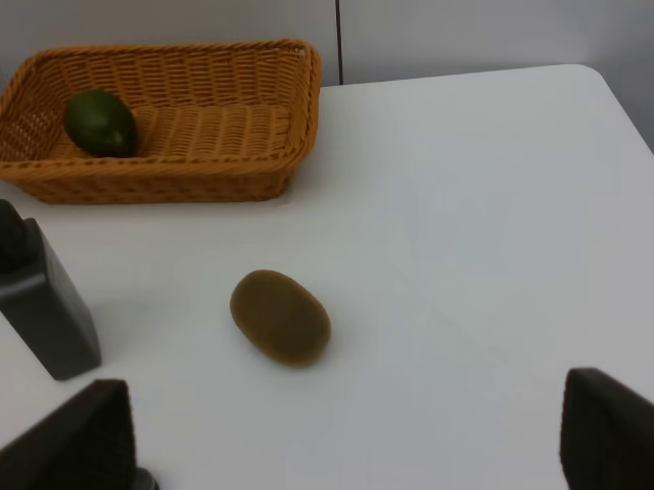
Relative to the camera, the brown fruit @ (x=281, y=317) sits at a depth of 42.5 centimeters.
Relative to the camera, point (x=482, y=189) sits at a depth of 55.9 centimeters.
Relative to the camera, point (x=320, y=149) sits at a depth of 61.8 centimeters.
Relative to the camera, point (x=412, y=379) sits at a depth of 42.8 centimeters.
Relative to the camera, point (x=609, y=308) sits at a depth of 45.9 centimeters.
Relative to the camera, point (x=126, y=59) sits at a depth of 63.5 centimeters.
